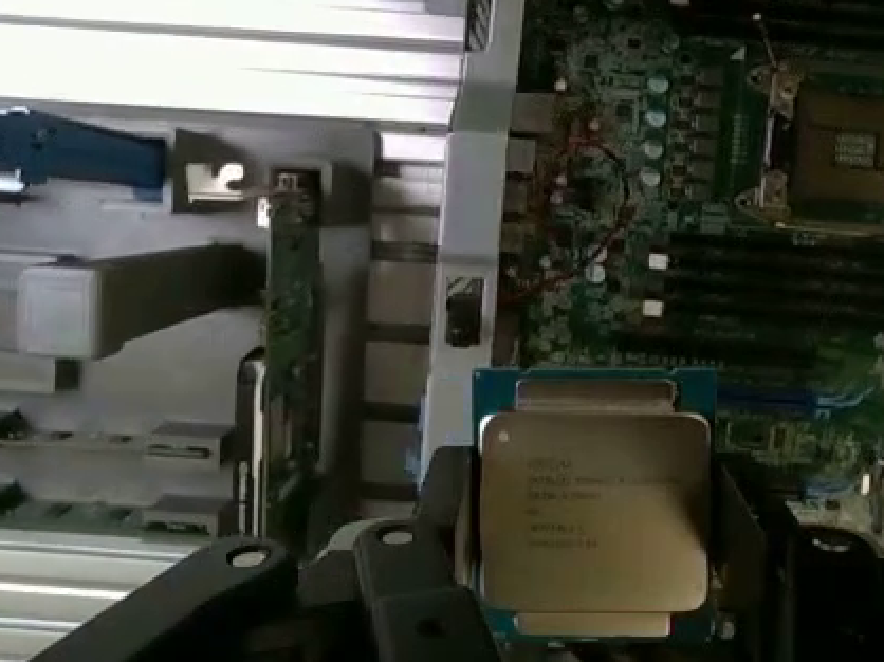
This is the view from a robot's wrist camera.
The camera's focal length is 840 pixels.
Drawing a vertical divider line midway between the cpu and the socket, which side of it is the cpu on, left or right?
left
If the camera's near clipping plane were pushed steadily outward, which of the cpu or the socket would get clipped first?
the cpu
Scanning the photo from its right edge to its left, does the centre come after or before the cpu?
after
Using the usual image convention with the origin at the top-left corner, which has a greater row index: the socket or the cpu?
the cpu
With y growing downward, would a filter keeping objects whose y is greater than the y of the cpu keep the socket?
no
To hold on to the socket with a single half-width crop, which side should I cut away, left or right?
left
